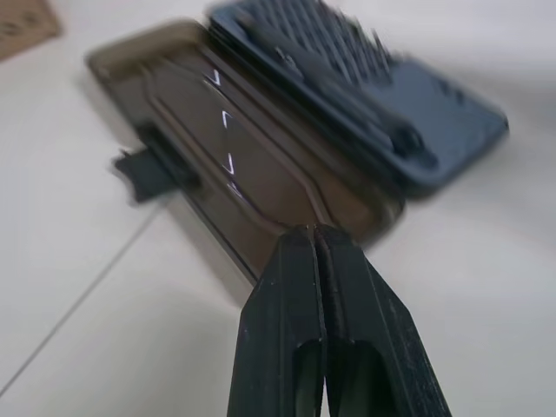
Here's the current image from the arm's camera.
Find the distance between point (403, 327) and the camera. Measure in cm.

6.1 cm.

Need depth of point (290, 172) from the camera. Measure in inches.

7.1 in.

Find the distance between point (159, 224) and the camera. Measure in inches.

6.7 in.

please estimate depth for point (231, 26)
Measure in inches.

9.1 in.

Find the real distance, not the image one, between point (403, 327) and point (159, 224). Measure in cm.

13.7 cm.

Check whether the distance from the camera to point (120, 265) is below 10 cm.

No.

